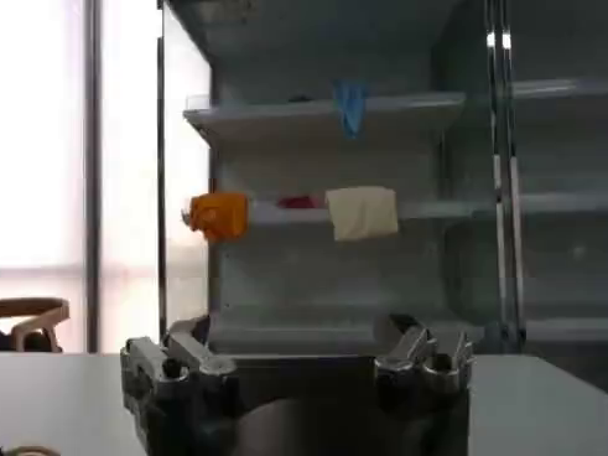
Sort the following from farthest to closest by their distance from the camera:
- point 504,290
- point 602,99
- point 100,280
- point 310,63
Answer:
point 100,280 → point 310,63 → point 602,99 → point 504,290

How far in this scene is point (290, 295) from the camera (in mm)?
1612

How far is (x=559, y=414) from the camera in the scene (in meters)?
0.46

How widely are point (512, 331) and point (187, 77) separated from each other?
129.1cm

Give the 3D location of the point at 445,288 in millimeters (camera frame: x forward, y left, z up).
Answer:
(1551, -524, -224)

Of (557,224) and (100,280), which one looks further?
(100,280)

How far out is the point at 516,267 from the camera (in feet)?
3.55

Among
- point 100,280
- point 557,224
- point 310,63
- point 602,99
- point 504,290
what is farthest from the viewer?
point 100,280

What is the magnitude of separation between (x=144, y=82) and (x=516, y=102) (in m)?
1.63

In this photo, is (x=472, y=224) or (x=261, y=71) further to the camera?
(x=261, y=71)

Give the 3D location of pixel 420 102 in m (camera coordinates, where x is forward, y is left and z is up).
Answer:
(1.284, -0.355, 0.385)

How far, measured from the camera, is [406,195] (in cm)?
162.5

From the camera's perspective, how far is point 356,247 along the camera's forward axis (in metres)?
1.60

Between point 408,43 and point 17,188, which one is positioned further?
point 17,188

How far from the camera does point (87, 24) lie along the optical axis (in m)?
2.00

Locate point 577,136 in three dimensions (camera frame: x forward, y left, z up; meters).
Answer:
(1.564, -1.010, 0.335)

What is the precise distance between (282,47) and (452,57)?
0.65 m

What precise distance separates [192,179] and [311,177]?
47.3cm

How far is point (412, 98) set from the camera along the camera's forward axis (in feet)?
4.24

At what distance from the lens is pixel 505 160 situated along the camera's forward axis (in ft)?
3.61

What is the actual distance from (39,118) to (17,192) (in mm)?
396

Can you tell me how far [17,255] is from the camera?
2.01m

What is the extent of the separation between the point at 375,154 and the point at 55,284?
1.67m
